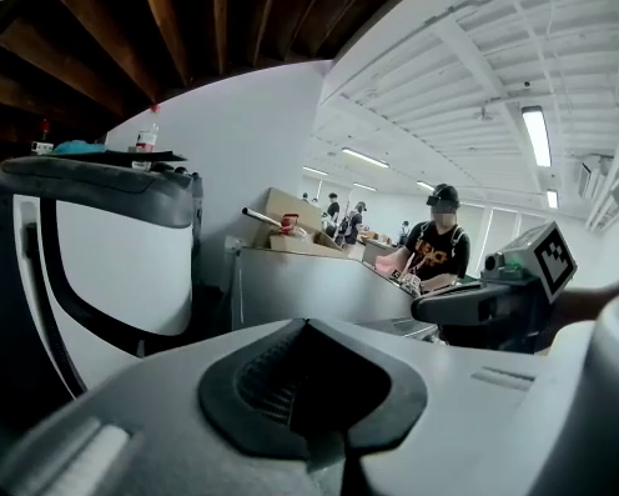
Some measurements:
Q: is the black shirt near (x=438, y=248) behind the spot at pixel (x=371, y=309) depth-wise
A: Yes
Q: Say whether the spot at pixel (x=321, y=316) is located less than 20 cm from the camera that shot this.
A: No
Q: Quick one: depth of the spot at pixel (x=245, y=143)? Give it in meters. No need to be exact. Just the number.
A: 1.39
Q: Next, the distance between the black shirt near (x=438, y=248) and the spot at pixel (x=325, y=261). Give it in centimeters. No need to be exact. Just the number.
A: 94
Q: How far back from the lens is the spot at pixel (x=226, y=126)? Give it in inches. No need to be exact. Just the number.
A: 50
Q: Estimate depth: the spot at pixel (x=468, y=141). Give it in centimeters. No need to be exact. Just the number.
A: 218
